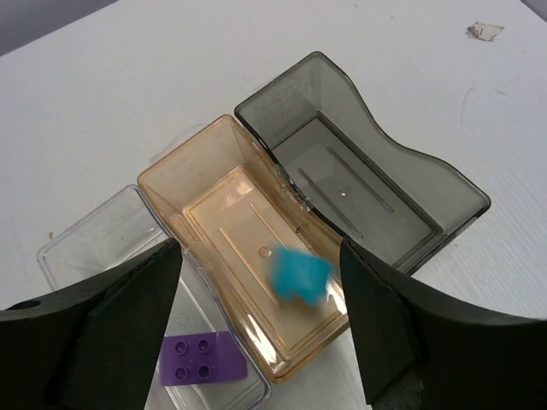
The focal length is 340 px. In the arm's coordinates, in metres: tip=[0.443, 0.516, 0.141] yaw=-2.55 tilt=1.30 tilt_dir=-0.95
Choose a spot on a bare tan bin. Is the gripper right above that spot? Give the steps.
Bare tan bin: at (217, 191)
Spot straight below the gripper: (282, 290)
Error right in the picture ≈ -0.056 m
Error up in the picture ≈ 0.085 m
Picture right, in the arm's axes = (cos(yaw), sin(yaw)) = (cos(-2.55), sin(-2.55)) = (-0.830, -0.558)
Picture up, in the arm's axes = (-sin(yaw), cos(yaw)) = (0.558, -0.830)
Move = error right × picture right + error up × picture up = -0.056 × (-0.830, -0.558) + 0.085 × (0.558, -0.830) = (0.094, -0.039) m
Target = tip + move = (0.443, 0.516) + (0.094, -0.039) = (0.537, 0.477) m
Distance to move = √(0.094² + (-0.039)²) = 0.102 m
Lined up (within 0.02 m)? 0.102 ≥ 0.02, so no
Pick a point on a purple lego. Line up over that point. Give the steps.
Purple lego: at (206, 358)
Spot straight below the gripper: (282, 290)
Error right in the picture ≈ -0.050 m
Error up in the picture ≈ -0.047 m
Picture right, in the arm's axes = (cos(yaw), sin(yaw)) = (cos(-2.55), sin(-2.55)) = (-0.830, -0.558)
Picture up, in the arm's axes = (-sin(yaw), cos(yaw)) = (0.558, -0.830)
Move = error right × picture right + error up × picture up = -0.050 × (-0.830, -0.558) + (-0.047) × (0.558, -0.830) = (0.015, 0.067) m
Target = tip + move = (0.443, 0.516) + (0.015, 0.067) = (0.458, 0.583) m
Distance to move = √(0.015² + 0.067²) = 0.069 m
Already lined up (within 0.02 m)? 0.069 ≥ 0.02, so no
